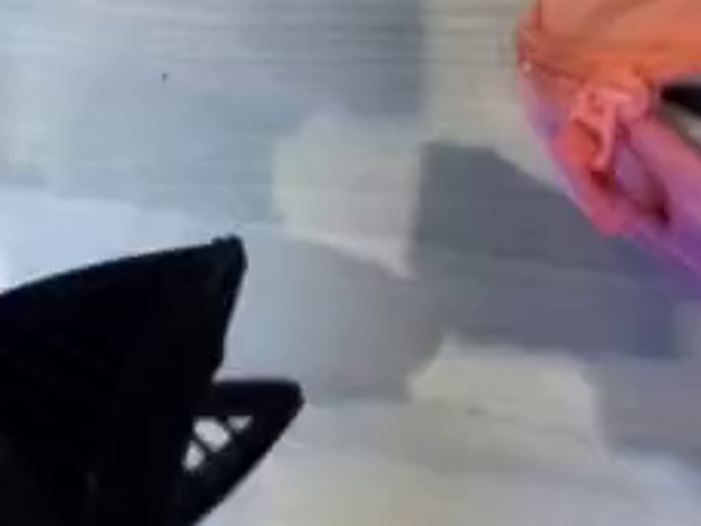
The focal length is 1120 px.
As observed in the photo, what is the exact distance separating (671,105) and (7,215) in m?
0.257

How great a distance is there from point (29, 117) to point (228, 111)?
0.076 meters

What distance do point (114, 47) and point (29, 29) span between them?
0.034 metres

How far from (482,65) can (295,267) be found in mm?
87

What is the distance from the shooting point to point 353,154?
333 millimetres

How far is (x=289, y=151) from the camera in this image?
0.342m

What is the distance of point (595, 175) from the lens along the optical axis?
0.706ft

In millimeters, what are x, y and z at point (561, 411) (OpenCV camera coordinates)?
(60, 42, 319)

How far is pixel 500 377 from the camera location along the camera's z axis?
326 mm

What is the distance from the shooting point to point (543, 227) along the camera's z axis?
0.311 m

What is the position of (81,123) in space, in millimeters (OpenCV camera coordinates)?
(-86, -46, 374)

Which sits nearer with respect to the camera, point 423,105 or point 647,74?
point 647,74

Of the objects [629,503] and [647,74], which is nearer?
[647,74]

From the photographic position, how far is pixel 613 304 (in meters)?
0.306

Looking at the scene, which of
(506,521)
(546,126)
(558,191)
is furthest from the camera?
(506,521)

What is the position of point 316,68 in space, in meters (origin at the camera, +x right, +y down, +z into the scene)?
(-0.010, -0.058, 0.333)

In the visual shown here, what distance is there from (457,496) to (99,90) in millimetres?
171

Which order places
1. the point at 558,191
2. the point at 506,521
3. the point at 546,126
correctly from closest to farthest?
the point at 546,126
the point at 558,191
the point at 506,521

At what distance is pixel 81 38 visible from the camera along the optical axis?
36.8cm

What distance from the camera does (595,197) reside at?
0.223 m

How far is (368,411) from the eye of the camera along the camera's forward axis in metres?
0.347

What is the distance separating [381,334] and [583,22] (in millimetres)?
138

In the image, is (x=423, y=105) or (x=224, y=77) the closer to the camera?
(x=423, y=105)
